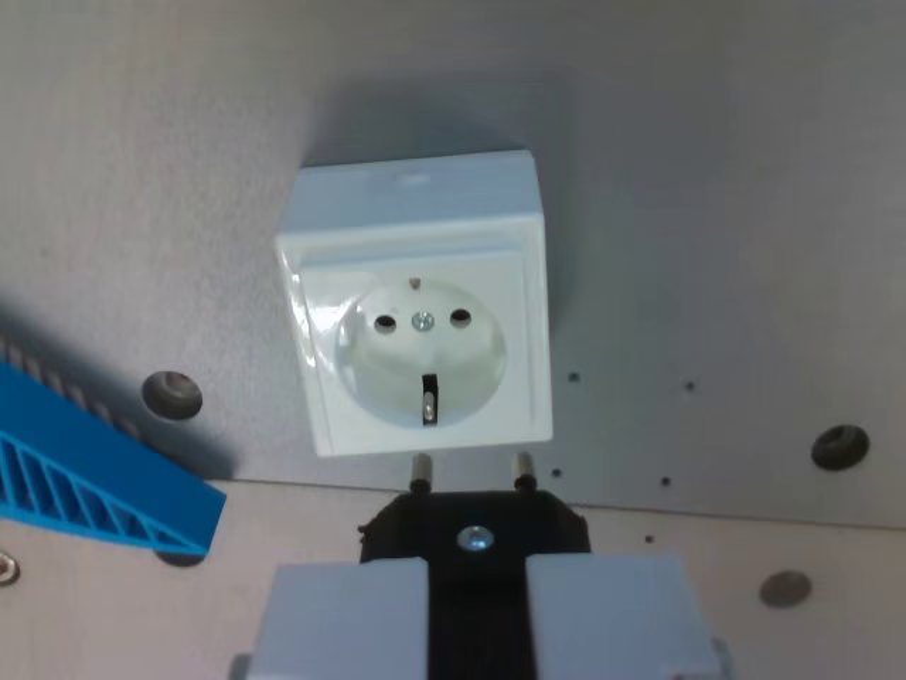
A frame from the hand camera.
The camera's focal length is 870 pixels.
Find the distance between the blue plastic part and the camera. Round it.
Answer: 24 cm
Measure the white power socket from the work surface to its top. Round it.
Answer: 5 cm
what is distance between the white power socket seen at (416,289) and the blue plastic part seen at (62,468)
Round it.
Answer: 11 cm
